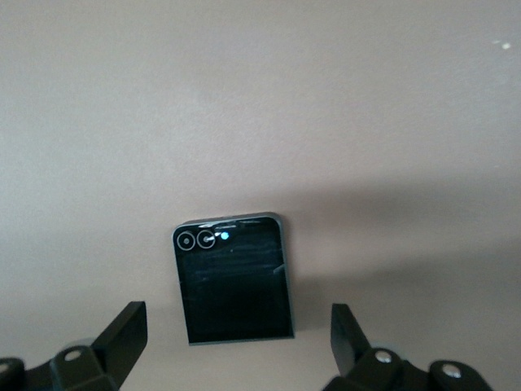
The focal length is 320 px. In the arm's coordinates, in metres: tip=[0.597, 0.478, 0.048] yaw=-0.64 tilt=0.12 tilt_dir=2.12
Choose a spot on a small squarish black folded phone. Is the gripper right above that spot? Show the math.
Small squarish black folded phone: pixel (234, 278)
Going straight down, the gripper lands at: (253, 282)
Gap right in the image ≈ -0.013 m
Gap up in the image ≈ 0.002 m
Image right, in the arm's axes = (cos(yaw), sin(yaw)) = (cos(-0.64), sin(-0.64)) = (0.802, -0.597)
Image up, in the arm's axes = (-sin(yaw), cos(yaw)) = (0.597, 0.802)
Move = gap right × image right + gap up × image up = -0.013 × (0.802, -0.597) + 0.002 × (0.597, 0.802) = (-0.009, 0.009) m
New position = tip + move = (0.597, 0.478) + (-0.009, 0.009) = (0.588, 0.487) m
Length of the move = √((-0.009)² + 0.009²) = 0.013 m
Lined up (within 0.02 m)? 0.013 < 0.02, so yes
